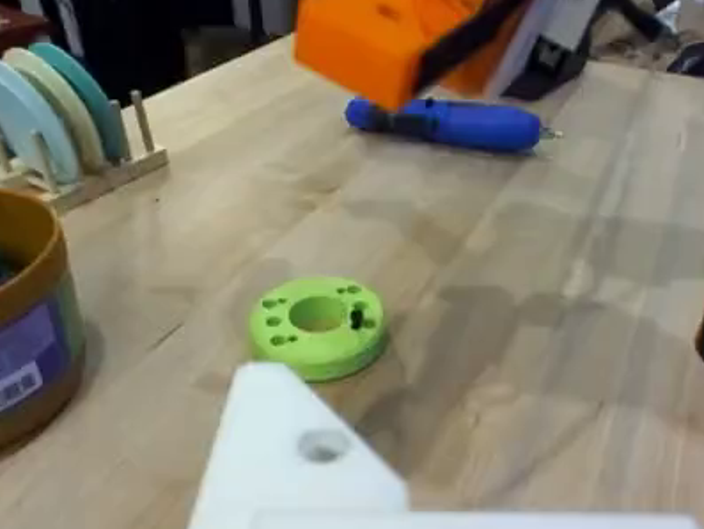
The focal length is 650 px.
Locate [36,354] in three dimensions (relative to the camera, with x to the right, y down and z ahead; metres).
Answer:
(-0.166, 0.048, 0.355)

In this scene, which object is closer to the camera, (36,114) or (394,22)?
(394,22)

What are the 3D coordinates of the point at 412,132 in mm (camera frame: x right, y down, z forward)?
(65, -139, 684)

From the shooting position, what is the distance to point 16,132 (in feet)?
1.900

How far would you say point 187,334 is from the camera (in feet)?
1.448

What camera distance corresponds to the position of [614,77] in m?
0.851

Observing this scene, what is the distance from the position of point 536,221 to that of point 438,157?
0.485 feet

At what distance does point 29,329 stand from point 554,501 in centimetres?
28.4

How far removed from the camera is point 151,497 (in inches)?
13.21

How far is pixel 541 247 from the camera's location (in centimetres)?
51.3

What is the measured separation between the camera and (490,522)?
0.101 metres

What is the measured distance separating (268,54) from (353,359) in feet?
2.225

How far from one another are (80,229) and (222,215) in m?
0.114

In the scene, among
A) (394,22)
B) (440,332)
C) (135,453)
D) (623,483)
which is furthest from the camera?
(440,332)

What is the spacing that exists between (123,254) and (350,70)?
0.380m

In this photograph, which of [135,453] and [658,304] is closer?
[135,453]

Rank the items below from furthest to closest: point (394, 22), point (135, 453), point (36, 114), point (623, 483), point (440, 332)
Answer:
point (36, 114) > point (440, 332) > point (135, 453) > point (623, 483) > point (394, 22)

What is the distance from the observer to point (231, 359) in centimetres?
41.7

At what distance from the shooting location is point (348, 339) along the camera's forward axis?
398mm

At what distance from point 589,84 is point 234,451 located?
82.3cm

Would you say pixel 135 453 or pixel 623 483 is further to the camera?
pixel 135 453

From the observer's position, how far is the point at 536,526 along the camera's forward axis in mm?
100

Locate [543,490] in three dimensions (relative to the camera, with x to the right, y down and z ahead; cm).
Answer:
(10.0, 11.8, 32.6)
